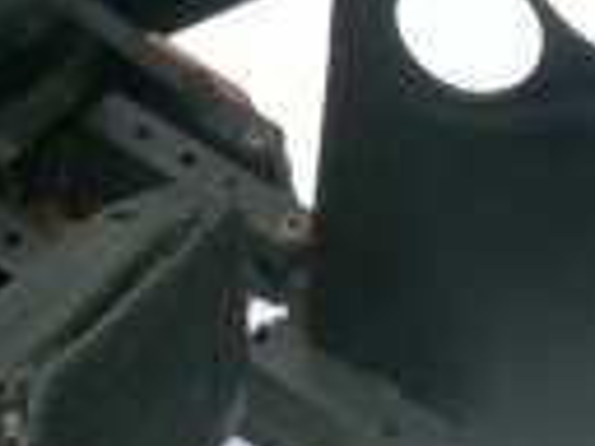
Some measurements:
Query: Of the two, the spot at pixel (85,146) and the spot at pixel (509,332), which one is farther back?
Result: It's the spot at pixel (85,146).
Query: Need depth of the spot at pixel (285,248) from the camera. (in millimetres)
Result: The depth is 201 mm.
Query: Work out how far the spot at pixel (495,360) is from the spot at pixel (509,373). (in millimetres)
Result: I get 4 mm.
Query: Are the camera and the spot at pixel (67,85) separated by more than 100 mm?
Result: yes
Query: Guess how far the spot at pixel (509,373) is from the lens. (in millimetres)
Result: 177 mm, roughly.
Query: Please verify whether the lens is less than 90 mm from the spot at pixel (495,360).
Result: no
